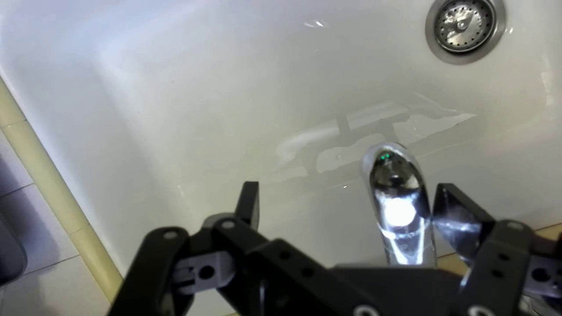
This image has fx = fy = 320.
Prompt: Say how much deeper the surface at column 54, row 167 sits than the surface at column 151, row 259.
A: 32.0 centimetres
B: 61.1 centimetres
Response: A

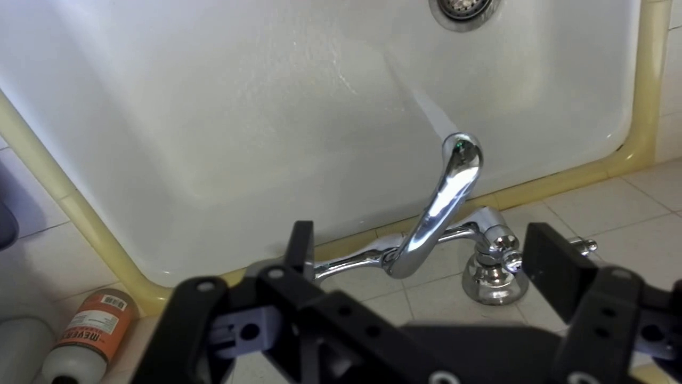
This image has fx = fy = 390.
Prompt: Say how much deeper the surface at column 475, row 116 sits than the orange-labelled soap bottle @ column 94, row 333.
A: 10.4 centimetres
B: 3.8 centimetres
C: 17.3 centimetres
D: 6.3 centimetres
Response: C

